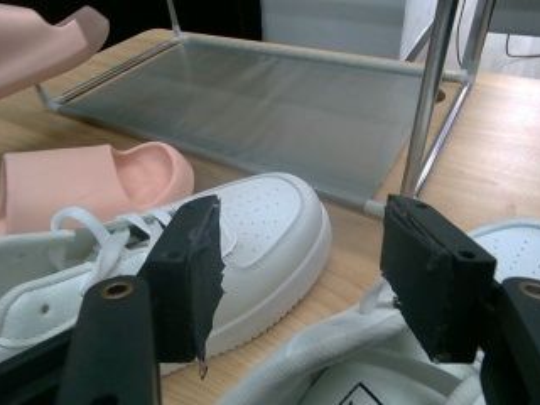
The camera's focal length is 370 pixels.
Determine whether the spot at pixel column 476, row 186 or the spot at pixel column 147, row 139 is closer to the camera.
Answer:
That's the spot at pixel column 476, row 186.
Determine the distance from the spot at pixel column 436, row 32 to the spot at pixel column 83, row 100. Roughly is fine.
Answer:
It's about 47 cm.
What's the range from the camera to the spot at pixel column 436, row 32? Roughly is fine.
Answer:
Looks like 19 cm.
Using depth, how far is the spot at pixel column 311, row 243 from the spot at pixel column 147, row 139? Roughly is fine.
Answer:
It's about 26 cm.
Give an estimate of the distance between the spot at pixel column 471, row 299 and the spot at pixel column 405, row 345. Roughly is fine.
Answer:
Straight line: 8 cm.
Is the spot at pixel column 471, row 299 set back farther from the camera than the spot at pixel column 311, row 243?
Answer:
nope
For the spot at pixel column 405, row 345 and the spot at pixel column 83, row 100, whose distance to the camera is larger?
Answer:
The spot at pixel column 83, row 100 is farther.
